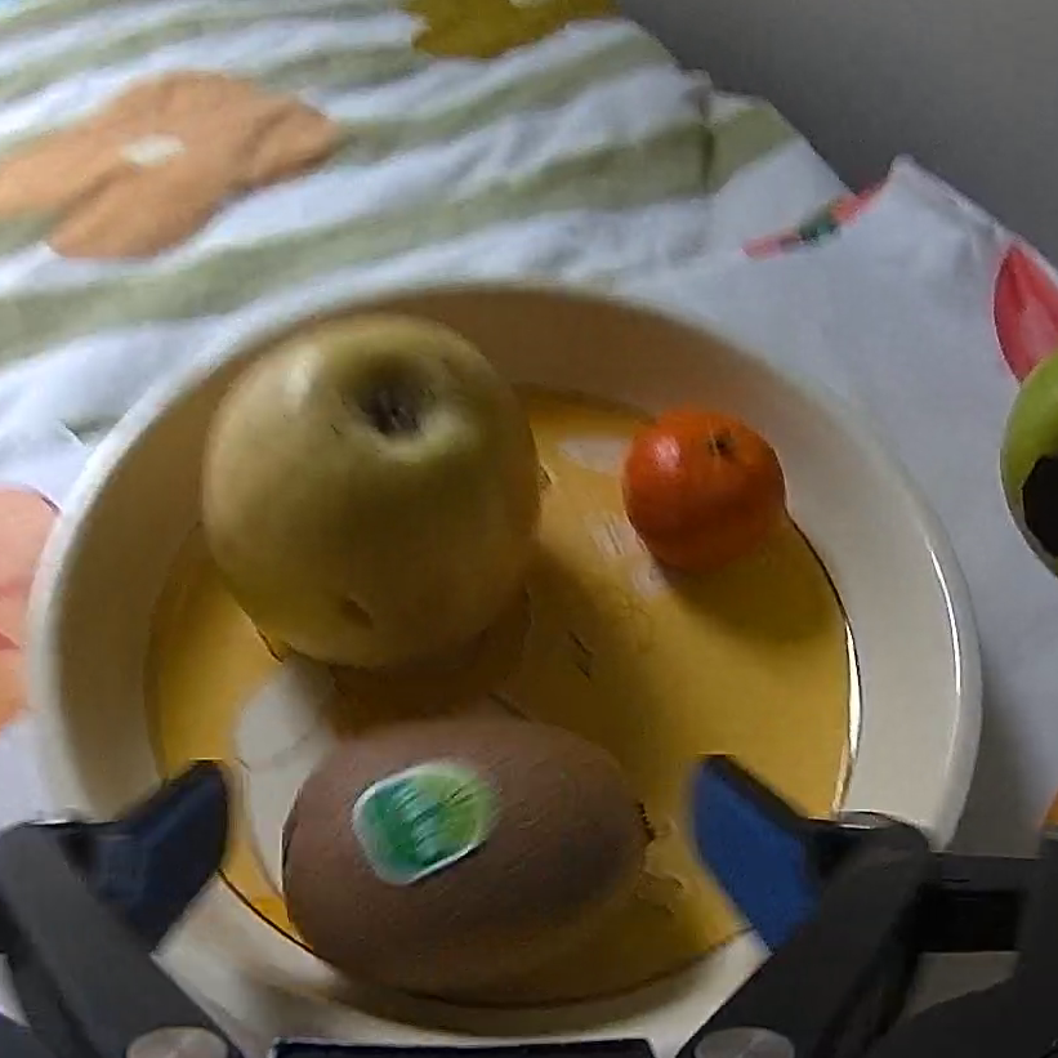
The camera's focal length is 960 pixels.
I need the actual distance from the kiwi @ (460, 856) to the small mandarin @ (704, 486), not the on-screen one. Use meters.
Looks like 0.104 meters.

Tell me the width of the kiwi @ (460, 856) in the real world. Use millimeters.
Best guess: 62 millimeters.

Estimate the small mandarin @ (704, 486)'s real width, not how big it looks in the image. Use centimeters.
It measures about 3.8 centimeters.

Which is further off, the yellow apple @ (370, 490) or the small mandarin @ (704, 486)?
I'd go with the small mandarin.

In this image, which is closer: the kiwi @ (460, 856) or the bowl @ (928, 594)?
The kiwi is closer to the camera.

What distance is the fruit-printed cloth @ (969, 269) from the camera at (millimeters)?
Estimated at 290 millimeters.

